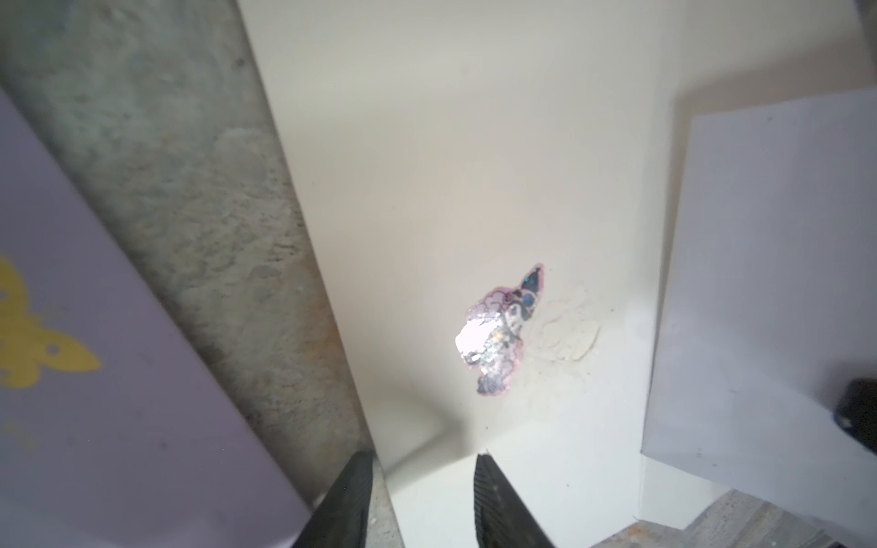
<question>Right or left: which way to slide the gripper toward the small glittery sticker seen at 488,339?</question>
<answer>Right for the small glittery sticker seen at 488,339.</answer>
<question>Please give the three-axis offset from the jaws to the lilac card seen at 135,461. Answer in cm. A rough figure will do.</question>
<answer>Head 7 cm to the left, 2 cm up and 1 cm back.</answer>
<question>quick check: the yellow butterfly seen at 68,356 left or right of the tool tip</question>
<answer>Should be left.</answer>
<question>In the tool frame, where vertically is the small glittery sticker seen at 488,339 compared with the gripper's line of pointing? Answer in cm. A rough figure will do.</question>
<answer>That's 3 cm up, gripper frame.</answer>
